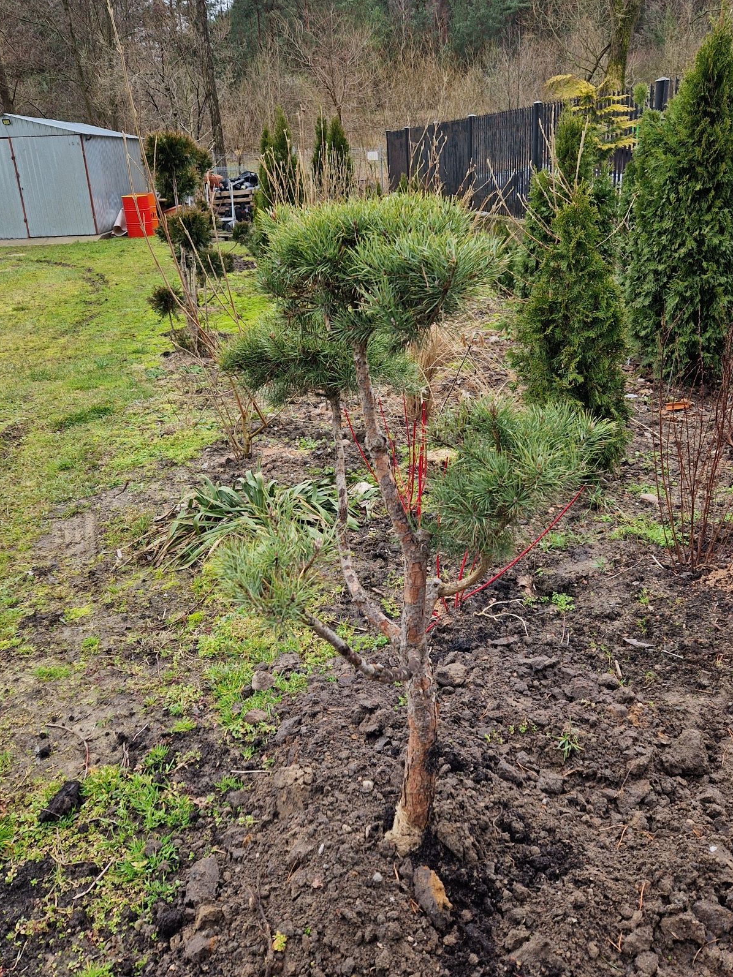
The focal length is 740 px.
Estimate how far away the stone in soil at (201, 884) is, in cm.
184.8
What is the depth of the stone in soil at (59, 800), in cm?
216.8
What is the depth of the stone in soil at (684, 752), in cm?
199.6
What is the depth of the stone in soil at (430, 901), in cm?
166.5
